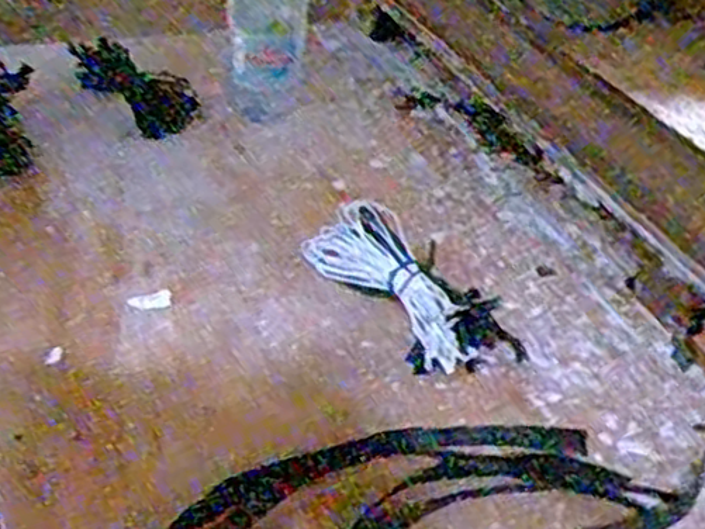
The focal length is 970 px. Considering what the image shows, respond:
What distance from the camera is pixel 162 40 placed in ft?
2.707

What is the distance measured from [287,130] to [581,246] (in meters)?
0.262

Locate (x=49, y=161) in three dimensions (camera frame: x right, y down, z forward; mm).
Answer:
(-240, -82, 763)

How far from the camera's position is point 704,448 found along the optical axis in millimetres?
598

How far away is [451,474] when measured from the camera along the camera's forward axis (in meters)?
0.550

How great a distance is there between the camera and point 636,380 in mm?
641

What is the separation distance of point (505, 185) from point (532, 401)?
9.39 inches

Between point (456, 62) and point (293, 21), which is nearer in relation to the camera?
point (293, 21)

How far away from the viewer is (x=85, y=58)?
833mm

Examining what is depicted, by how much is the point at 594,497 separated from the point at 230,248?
295 mm

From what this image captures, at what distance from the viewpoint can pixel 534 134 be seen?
0.822 m

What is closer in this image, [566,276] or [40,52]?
[566,276]

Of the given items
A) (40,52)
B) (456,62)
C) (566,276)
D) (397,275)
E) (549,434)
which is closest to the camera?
(549,434)

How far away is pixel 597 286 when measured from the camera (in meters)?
0.716

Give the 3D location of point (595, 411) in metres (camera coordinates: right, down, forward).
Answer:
(0.152, 0.092, 0.615)

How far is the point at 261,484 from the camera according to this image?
515mm

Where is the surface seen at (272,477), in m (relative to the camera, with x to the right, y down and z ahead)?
(-0.043, 0.114, 0.522)

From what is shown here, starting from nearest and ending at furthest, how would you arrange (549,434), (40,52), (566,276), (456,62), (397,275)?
(549,434)
(397,275)
(566,276)
(40,52)
(456,62)

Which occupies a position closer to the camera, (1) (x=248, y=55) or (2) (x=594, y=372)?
(2) (x=594, y=372)

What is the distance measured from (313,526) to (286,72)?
19.13 inches

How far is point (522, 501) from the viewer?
0.545m

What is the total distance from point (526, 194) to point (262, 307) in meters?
0.265

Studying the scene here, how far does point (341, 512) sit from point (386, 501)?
28 mm
